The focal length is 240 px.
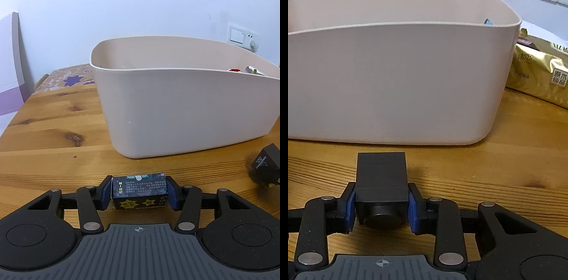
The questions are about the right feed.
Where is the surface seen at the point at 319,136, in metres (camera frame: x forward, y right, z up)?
(0.204, -0.100, 0.003)

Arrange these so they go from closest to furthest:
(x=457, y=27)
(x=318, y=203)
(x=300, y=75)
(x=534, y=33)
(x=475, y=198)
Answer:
(x=318, y=203) < (x=457, y=27) < (x=300, y=75) < (x=475, y=198) < (x=534, y=33)

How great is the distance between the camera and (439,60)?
147 mm

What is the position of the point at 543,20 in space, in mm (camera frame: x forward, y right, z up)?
(508, 313, 297)

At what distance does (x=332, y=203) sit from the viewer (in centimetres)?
9.7

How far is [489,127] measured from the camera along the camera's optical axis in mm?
214

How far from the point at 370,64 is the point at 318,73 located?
39 mm

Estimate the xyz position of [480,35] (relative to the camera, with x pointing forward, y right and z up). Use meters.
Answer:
(0.134, 0.034, 0.063)

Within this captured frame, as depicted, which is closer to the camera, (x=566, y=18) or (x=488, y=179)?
(x=488, y=179)

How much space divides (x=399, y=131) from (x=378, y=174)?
2.80 inches

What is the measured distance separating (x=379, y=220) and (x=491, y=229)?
68 millimetres

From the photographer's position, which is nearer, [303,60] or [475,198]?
[303,60]

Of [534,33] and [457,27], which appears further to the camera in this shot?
[534,33]

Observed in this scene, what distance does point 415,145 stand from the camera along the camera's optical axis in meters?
0.22

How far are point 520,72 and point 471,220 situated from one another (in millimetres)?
242

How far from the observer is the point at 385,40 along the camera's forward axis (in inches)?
5.27

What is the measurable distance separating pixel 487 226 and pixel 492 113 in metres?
0.13

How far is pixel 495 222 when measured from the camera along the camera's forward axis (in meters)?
0.08

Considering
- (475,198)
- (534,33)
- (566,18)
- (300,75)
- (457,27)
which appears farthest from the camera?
(566,18)

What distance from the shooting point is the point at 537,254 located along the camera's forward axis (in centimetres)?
6.0

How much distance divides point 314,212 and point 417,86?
111 millimetres

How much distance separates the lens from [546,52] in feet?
0.84

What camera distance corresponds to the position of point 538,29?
299mm
